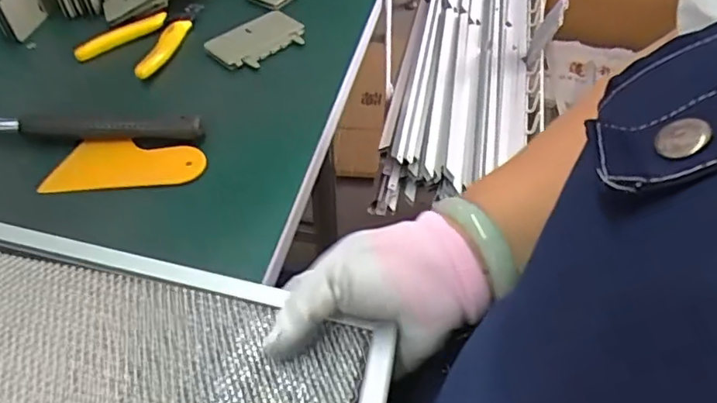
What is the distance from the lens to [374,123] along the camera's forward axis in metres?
1.551

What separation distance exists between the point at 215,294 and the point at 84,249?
0.301ft

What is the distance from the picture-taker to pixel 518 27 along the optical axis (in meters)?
0.835

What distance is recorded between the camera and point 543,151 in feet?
1.089

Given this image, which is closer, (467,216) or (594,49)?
(467,216)

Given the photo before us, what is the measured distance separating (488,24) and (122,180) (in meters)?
0.587

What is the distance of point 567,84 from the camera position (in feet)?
3.193

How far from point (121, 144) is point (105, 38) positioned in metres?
0.147

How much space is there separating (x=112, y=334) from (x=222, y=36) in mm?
283

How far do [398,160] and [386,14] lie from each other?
151 mm

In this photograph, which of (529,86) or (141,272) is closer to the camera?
(141,272)

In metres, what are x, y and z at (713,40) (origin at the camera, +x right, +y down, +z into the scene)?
(0.111, -0.050, 0.179)

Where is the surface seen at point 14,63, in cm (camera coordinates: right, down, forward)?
(-32.3, -12.9, 53.9)

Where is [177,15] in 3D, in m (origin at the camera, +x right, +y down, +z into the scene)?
(-0.167, -0.172, 0.530)

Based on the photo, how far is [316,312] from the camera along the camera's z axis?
0.993ft

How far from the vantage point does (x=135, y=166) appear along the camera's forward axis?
415mm

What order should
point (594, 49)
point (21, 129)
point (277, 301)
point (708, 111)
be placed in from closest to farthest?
point (708, 111), point (277, 301), point (21, 129), point (594, 49)

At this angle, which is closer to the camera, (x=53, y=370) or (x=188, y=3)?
(x=53, y=370)

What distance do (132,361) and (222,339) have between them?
5.4 centimetres

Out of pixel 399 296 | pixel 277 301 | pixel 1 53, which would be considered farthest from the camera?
pixel 1 53

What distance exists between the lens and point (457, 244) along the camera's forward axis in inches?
12.17

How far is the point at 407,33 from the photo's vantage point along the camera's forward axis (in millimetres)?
746

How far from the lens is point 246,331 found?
12.75 inches
